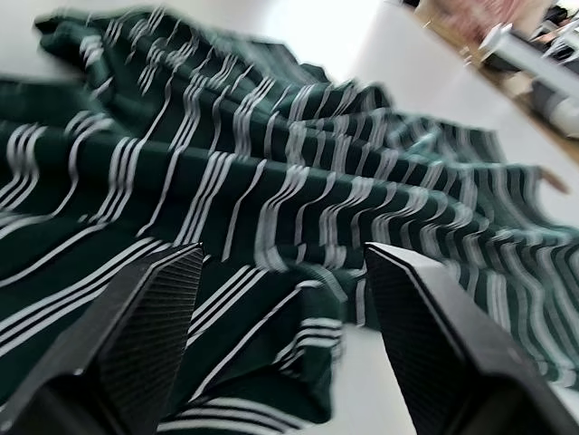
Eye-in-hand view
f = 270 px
**Question:** The surface at x=25, y=290 and the surface at x=344, y=164: which one is nearer to the camera?
**Answer:** surface at x=25, y=290

**Question:** Give the range difference of the surface at x=462, y=267 relative to the surface at x=213, y=393. Use cm. Number only.
**Answer:** 8

**Question:** Would the surface at x=138, y=191 be farther from the viewpoint than the surface at x=82, y=58?
**Answer:** no

**Question:** What depth does the camera see the surface at x=22, y=164 at? Use cm. Number only.
**Answer:** 12

**Question:** From the surface at x=213, y=393, how far is the surface at x=82, y=58? Use cm. Number only.
**Answer:** 22

**Question:** Between the surface at x=22, y=164 and the surface at x=138, y=191, what's the distance? Use cm. Number only.
**Answer:** 5

